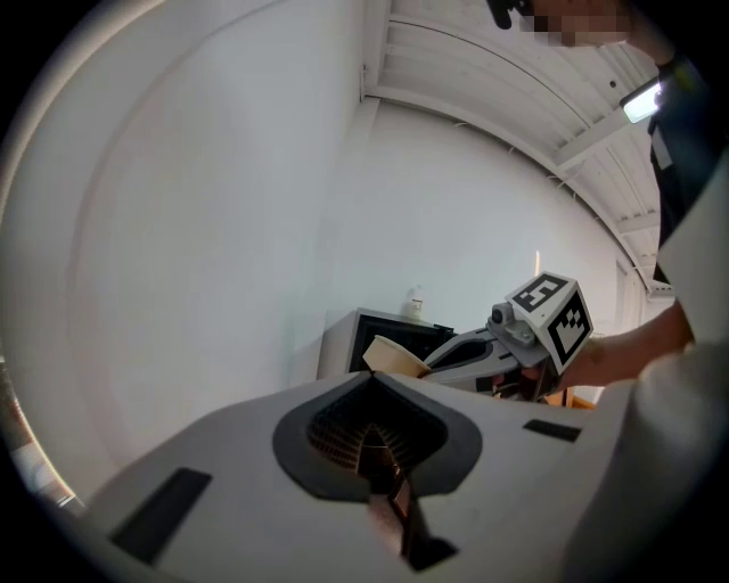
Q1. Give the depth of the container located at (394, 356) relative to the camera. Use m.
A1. 0.20 m

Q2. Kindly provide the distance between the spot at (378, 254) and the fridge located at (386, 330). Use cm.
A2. 48 cm

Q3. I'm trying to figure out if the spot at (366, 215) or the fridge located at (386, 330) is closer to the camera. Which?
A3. the fridge located at (386, 330)

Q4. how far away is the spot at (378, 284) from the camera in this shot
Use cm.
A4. 101 cm

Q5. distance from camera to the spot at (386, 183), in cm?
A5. 102 cm

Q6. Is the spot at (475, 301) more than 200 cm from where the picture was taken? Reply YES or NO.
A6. NO

